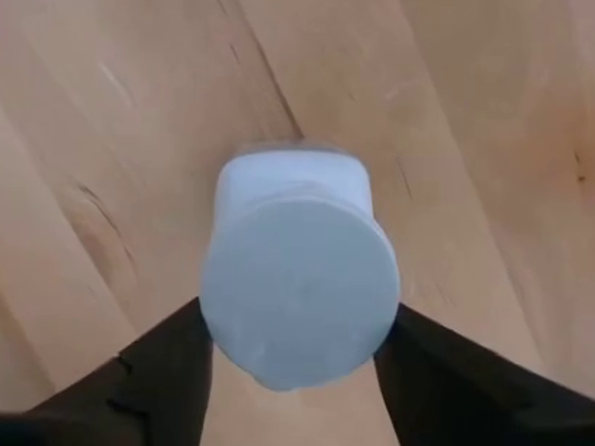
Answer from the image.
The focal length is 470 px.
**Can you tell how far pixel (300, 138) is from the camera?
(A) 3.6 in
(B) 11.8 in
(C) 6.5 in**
C

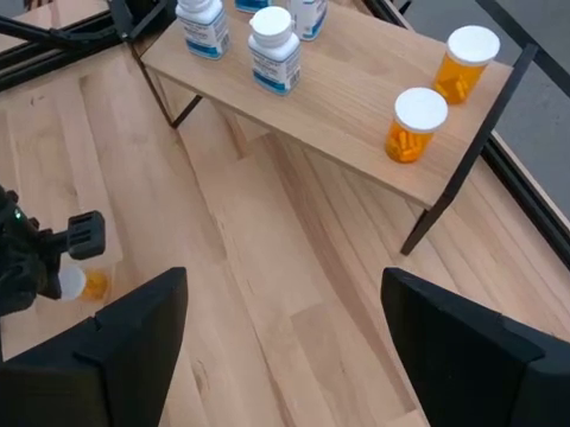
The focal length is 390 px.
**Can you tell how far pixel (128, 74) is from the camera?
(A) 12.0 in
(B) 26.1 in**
B

